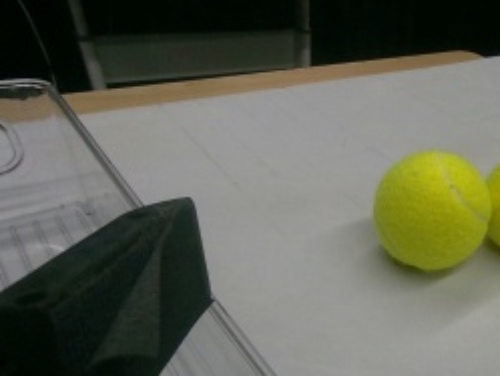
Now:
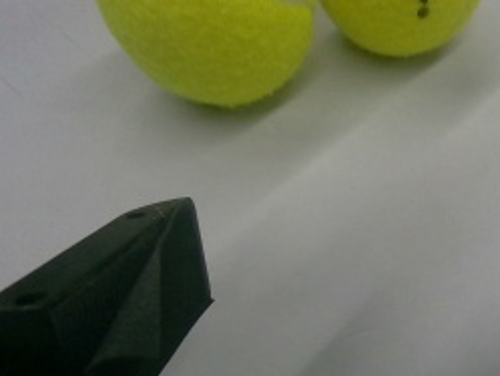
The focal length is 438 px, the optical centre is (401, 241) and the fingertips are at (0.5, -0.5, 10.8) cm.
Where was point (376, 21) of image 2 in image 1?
out of view
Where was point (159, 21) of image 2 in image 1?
[397, 207]
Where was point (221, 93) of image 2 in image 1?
[422, 260]
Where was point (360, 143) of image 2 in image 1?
out of view
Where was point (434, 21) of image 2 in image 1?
out of view
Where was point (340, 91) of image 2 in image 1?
[484, 273]
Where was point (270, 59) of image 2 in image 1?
[456, 244]
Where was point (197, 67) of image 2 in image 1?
[413, 240]
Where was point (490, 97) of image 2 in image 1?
out of view
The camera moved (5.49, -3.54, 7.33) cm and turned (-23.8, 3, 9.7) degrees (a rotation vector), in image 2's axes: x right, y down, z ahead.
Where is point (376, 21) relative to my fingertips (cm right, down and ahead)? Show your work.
Match in image 1: out of view, so can't triangulate
Estimated depth: about 15.4 cm
Right of the camera = (x - centre x) * depth / focal length = (376 - 401) * 15.4 / 438 = -0.9 cm
Down from the camera = (y - centre y) * depth / focal length = (21 - 241) * 15.4 / 438 = -7.7 cm
Offset = (right, down, depth) - fingertips = (-0.9, -7.7, 15.4) - (0.5, -0.5, 10.8) = (-1.4, -7.2, 4.6) cm
Between the fingers? no
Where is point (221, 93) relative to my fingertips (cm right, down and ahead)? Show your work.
Match in image 1: (422, 260)
Lens distortion: small
Without the rotation = (422, 260) rotated by (23.8, -3, -9.7) degrees = (386, 69)
Parallax in x = 386 - 221 = 165 px
Pixels from centre = 386 - 401 = -15 px
Depth = (focal length * move right - pixels from centre * move ahead) / parallax = (438 * 5.49 - (-15) * 7.33) / 165 = (2404.62 - (-109.95)) / 165 = 2514.57 / 165 = 15.2 cm
Right of the camera = (x - centre x) * depth / focal length = (221 - 401) * 15.2 / 438 = -6.2 cm
Down from the camera = (y - centre y) * depth / focal length = (93 - 241) * 15.2 / 438 = -5.1 cm
Offset = (right, down, depth) - fingertips = (-6.2, -5.1, 15.2) - (0.5, -0.5, 10.8) = (-6.7, -4.6, 4.4) cm
Between the fingers? no
